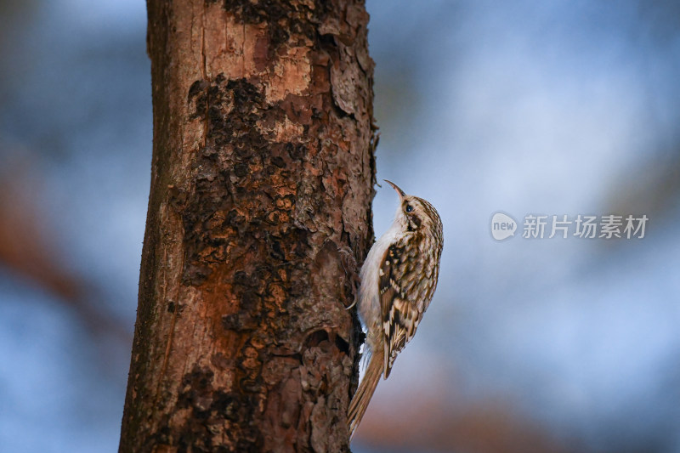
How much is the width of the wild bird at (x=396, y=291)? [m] Around 0.035 meters
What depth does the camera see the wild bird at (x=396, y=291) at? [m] Around 0.397 meters
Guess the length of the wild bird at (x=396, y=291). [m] Around 0.118 meters
